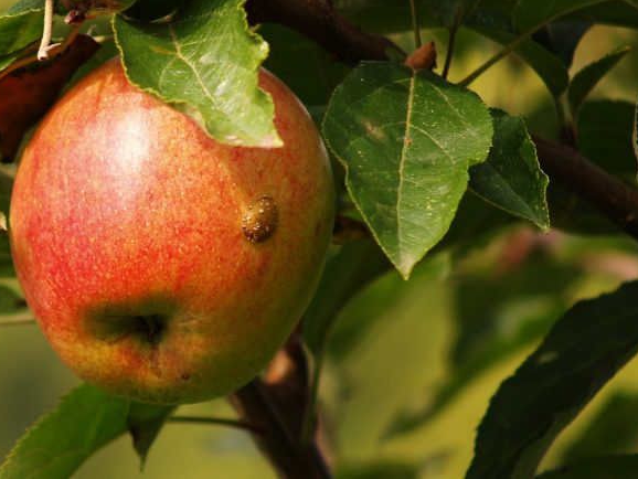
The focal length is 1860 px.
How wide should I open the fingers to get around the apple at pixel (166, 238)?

7.6 cm

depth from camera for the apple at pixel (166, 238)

38.6 cm

